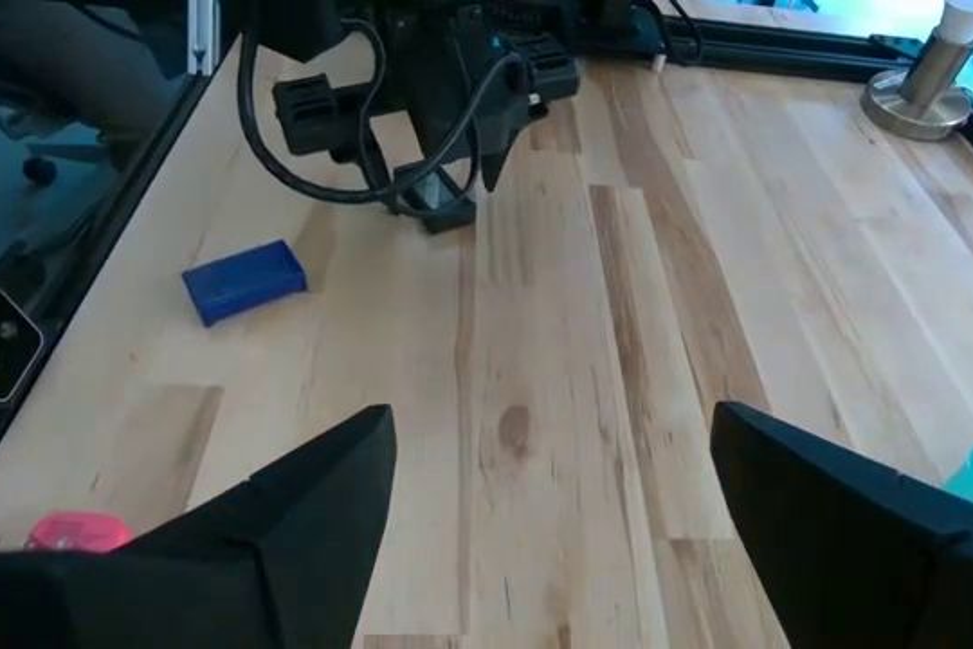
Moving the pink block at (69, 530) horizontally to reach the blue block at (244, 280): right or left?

right

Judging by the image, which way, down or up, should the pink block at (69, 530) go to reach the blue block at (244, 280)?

up

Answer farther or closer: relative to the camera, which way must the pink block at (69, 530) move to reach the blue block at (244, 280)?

farther

